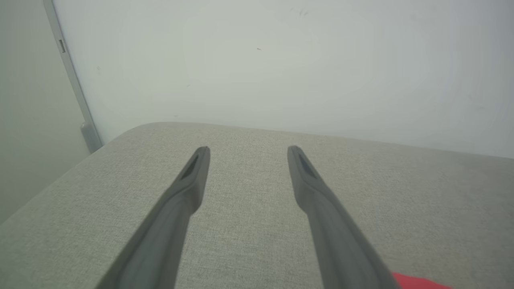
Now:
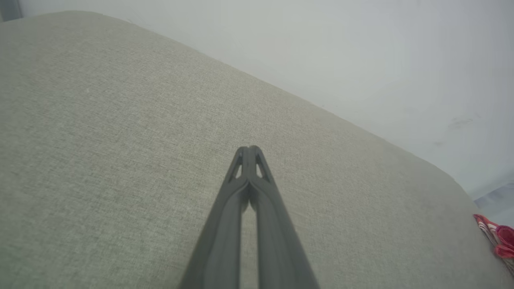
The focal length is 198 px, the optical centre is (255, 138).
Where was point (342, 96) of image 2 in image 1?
[388, 118]
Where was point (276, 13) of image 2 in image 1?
[294, 69]
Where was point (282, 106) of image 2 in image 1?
[328, 158]
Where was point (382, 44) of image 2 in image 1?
[410, 57]
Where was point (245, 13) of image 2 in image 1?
[266, 80]
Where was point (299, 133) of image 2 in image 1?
[354, 184]
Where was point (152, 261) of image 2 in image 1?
out of view
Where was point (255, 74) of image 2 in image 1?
[291, 126]
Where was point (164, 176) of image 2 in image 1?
[233, 278]
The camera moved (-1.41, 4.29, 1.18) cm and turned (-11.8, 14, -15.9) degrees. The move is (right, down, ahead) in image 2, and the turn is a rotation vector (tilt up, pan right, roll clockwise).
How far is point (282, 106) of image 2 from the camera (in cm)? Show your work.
Same point in image 1: (328, 158)
Lens distortion: small
Corrected for the turn = (328, 158) rotated by (11.8, -14, 15.9) degrees = (275, 129)
Shift in y = 129 - 106 = 23 px
Pixels from centre = 129 - 138 = -9 px
Depth = (focal length * move down - pixels from centre * move ahead) / shift = (198 * 4.29 - (-9) * 1.18) / 23 = (849.42 - (-10.62)) / 23 = 860.04 / 23 = 37.4 cm
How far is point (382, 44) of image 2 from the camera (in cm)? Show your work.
Same point in image 1: (410, 57)
Lens distortion: too large to triangulate
Depth by eye: about 52.9 cm
